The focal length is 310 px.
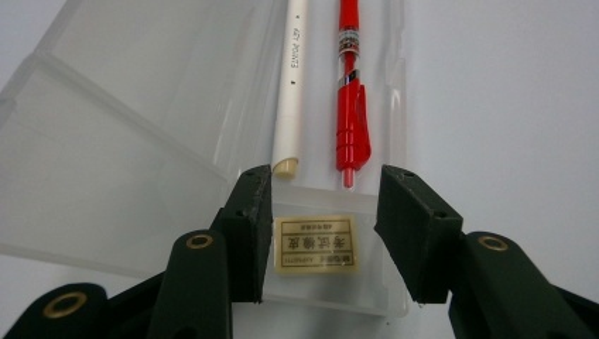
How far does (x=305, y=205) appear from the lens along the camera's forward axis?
0.141 metres

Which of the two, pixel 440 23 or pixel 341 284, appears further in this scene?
pixel 440 23

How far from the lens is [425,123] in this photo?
15.9 centimetres

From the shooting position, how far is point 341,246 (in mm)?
119

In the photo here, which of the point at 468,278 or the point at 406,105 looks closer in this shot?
the point at 468,278

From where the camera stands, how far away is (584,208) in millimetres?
138

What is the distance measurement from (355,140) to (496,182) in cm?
7.0

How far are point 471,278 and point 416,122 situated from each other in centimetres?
11.2

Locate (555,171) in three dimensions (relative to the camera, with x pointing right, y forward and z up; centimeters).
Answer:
(12.3, 14.6, -0.1)

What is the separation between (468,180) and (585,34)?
0.422ft

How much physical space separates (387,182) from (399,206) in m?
0.010

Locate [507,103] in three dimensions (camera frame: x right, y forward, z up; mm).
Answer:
(111, 162, 35)

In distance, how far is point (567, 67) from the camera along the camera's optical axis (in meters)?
0.172

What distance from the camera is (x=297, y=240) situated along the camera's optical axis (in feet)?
0.393

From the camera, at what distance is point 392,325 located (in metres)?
0.121

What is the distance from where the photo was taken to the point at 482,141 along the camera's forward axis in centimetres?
15.3

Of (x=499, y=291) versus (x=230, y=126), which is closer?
(x=499, y=291)
